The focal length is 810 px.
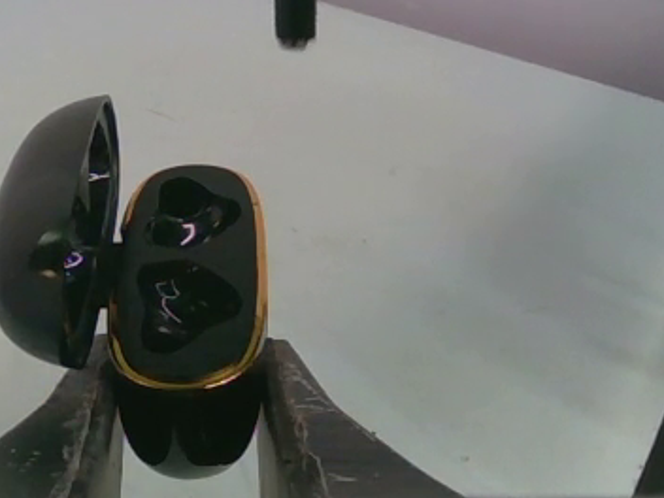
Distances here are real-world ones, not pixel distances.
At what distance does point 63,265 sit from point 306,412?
3.8 centimetres

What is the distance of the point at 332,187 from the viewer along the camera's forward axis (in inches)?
21.94

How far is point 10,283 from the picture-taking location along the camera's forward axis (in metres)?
0.10

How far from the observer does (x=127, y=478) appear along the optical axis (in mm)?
370

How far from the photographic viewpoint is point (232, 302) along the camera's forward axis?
0.388 feet

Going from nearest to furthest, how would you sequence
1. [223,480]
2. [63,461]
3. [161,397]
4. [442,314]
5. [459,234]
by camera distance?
[63,461], [161,397], [223,480], [442,314], [459,234]

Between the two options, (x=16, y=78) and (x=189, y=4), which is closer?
(x=16, y=78)

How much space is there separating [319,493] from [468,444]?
340 millimetres

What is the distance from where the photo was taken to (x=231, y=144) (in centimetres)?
58.7

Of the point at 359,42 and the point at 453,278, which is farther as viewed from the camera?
the point at 359,42

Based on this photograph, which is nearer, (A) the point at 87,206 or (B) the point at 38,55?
(A) the point at 87,206

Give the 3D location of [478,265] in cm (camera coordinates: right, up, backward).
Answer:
(8.6, -1.0, -51.0)

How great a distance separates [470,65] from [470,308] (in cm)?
29.2

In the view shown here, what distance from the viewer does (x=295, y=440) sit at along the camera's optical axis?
98 mm

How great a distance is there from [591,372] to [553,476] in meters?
0.07

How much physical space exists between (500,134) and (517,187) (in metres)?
0.06

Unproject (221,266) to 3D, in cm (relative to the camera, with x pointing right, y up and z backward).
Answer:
(-1.7, -0.3, -12.4)

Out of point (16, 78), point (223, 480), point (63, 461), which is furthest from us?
point (16, 78)

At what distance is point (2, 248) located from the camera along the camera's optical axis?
0.334ft

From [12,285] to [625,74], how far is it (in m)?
0.71

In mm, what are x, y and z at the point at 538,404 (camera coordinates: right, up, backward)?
(103, -80, -432)

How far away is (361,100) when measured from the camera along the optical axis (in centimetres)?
64.6

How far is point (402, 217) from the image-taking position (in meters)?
0.54
